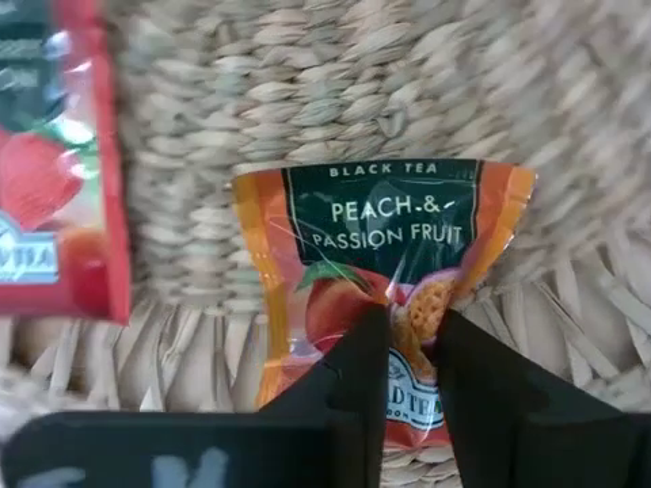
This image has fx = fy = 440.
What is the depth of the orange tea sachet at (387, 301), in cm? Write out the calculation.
Actual size ~ 6.3 cm
Opposite edges: (383, 160), (392, 444)
Size in the image = sqrt((392 - 383)**2 + (444 - 160)**2) = 284 px
Distance from the camera = focal length * actual size / size in the image = 440 * 6.3 / 284 = 9.8 cm
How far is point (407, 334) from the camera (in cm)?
9.6
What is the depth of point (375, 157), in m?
0.103
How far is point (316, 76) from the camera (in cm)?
10.0
